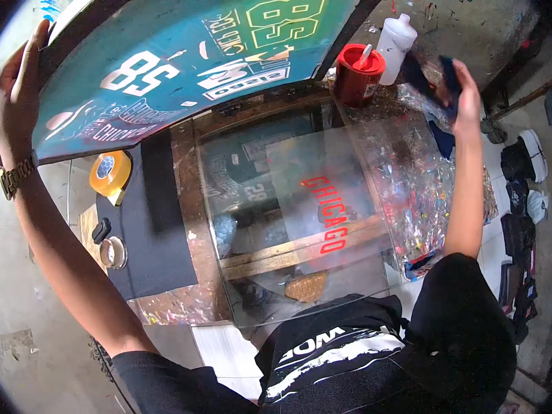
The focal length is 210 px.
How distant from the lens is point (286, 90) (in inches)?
19.80

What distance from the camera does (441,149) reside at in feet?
1.420

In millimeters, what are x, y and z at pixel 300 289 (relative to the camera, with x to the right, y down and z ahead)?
(76, 254, 618)

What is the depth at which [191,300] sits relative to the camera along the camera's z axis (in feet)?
1.538

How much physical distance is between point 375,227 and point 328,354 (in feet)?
0.983

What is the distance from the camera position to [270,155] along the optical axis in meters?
0.685

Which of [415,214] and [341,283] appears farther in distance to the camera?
[341,283]

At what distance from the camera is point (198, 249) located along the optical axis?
0.484 m

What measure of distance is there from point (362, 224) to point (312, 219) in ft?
0.382

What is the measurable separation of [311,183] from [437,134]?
1.297 ft

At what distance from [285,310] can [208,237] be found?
29.3cm

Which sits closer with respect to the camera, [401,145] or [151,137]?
[401,145]

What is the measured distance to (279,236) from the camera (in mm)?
466

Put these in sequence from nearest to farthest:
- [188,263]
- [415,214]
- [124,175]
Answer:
[415,214], [188,263], [124,175]

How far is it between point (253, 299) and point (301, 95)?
1.763 feet

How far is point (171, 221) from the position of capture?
0.500 meters

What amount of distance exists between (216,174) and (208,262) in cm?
34.5

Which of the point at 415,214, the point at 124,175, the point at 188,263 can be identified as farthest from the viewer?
the point at 124,175

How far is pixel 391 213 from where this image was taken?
435 millimetres

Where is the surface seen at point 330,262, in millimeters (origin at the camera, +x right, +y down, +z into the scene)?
(116, 118, 434)

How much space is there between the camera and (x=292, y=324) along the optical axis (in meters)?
0.420

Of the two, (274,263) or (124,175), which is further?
(124,175)

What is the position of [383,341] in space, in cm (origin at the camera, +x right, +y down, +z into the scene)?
(15.1, 18.9, 22.7)
